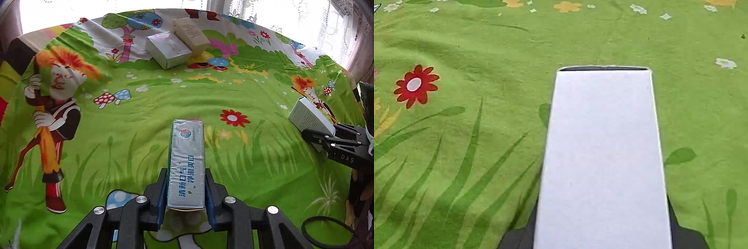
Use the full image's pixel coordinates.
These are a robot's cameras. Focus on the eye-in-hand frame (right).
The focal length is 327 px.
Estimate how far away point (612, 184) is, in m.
0.090
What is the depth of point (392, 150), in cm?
14.9
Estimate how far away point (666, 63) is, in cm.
18.8
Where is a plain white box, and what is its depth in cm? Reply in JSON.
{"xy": [603, 172], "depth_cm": 9.3}
